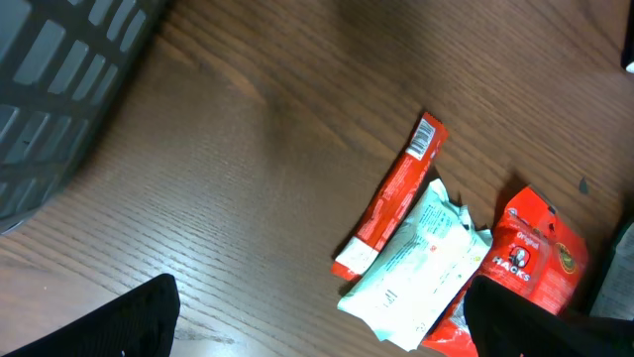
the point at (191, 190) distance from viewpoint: 9.8 inches
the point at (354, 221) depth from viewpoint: 10.7 inches
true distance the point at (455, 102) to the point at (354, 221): 5.5 inches
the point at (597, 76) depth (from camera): 12.3 inches
